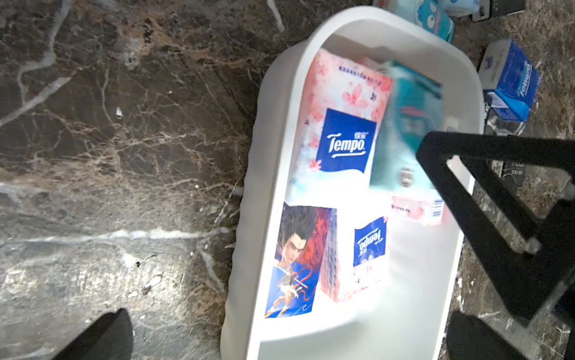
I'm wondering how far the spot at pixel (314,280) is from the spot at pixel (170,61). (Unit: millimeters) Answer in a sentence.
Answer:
It comes to 150 mm.
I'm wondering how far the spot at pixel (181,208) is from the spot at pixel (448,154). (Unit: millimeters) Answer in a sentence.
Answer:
It comes to 150 mm.
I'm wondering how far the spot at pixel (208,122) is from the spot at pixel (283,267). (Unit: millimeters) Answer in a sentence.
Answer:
It comes to 92 mm.
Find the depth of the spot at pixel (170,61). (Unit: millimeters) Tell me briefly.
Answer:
Maybe 168 mm.
